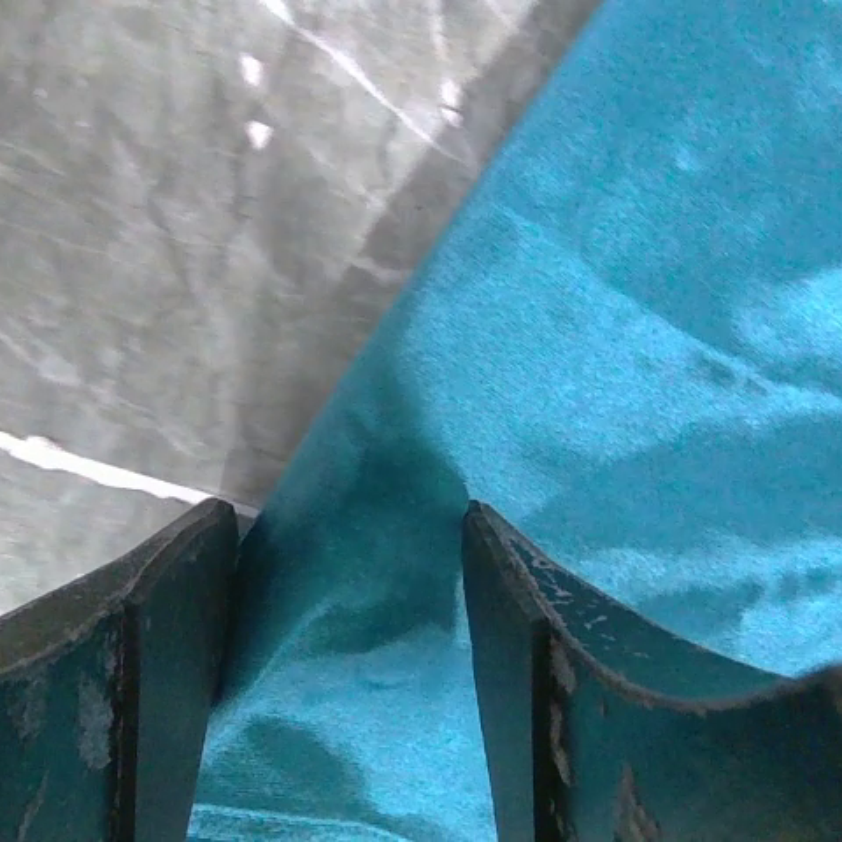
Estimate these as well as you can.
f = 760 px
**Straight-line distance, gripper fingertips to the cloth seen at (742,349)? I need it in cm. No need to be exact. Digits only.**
9

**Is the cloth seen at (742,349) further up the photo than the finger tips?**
yes

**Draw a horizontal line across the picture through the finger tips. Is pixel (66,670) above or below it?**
below

